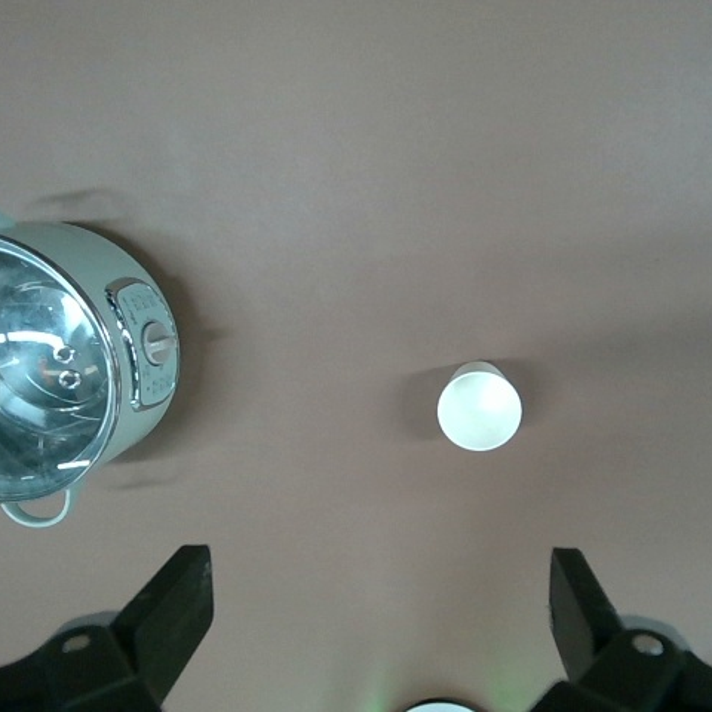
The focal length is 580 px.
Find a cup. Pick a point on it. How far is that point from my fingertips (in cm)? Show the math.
Where the fingertips would meet: at (380, 579), depth ≈ 16.4 cm
Cup: at (479, 407), depth ≈ 51.8 cm
Ahead = object depth - fingertip depth = 51.8 - 16.4 = 35.4 cm
Right of the fingertips ≈ 6.7 cm
Down from the fingertips ≈ -2.2 cm
Straight-line distance = √(ahead² + right² + down²) = √(35.4² + 6.7² + (-2.2)²) = 36.1 cm
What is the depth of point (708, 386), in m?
0.603
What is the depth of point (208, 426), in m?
0.635
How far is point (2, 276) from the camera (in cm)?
52.6
